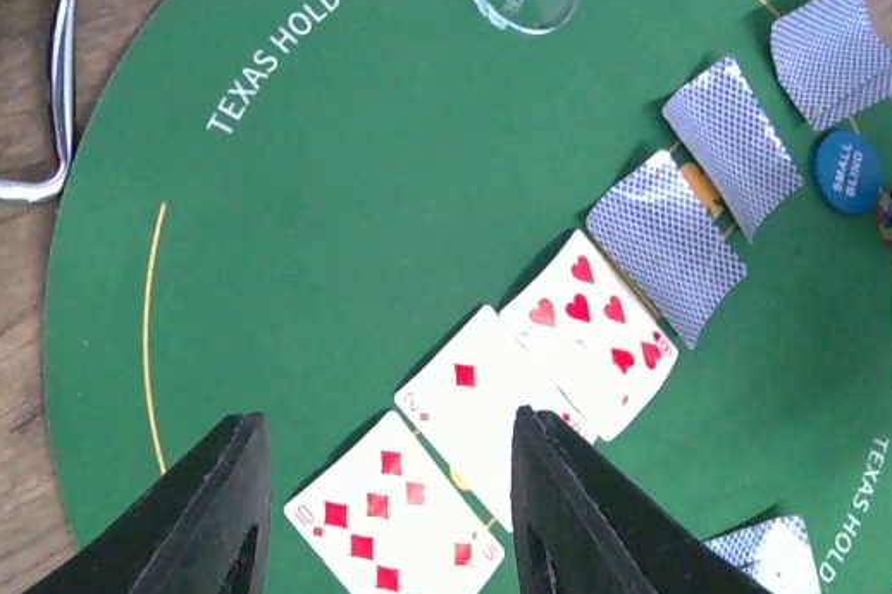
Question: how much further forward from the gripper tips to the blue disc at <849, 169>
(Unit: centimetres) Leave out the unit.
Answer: 28.7

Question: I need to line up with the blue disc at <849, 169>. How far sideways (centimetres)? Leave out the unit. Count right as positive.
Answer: 26.6

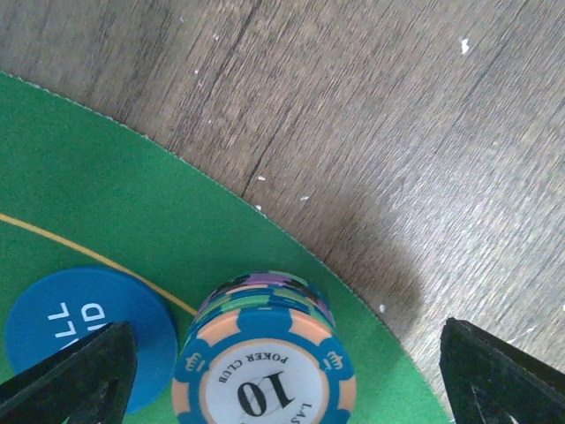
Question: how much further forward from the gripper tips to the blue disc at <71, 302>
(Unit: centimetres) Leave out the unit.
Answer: 0.5

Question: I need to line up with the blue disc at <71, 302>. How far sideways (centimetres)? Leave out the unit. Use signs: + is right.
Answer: -6.1

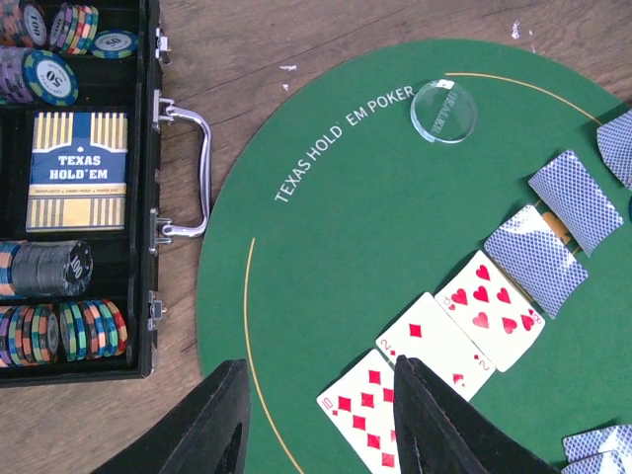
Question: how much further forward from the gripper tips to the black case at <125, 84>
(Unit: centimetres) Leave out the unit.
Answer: 26.6

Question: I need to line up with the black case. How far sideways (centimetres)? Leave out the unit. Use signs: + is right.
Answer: -16.0

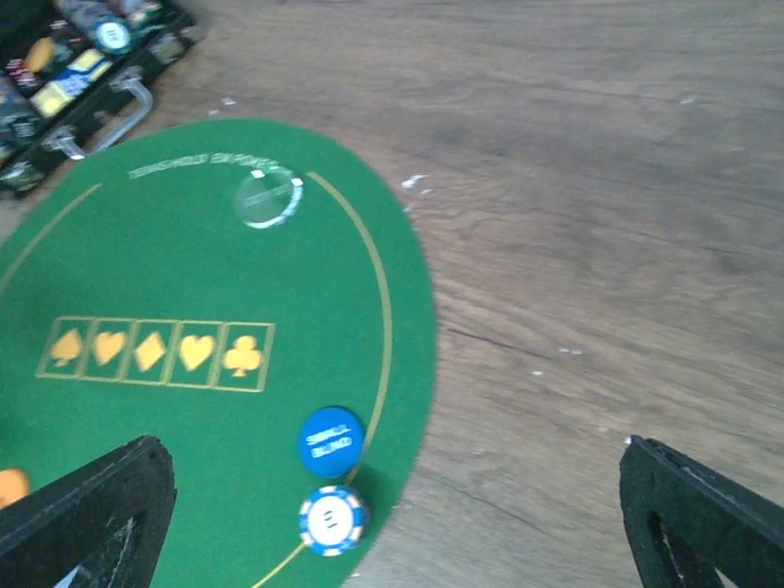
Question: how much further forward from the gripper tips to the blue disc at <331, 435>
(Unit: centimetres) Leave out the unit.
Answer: 19.6

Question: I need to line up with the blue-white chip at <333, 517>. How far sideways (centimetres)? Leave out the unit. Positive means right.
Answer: -3.8

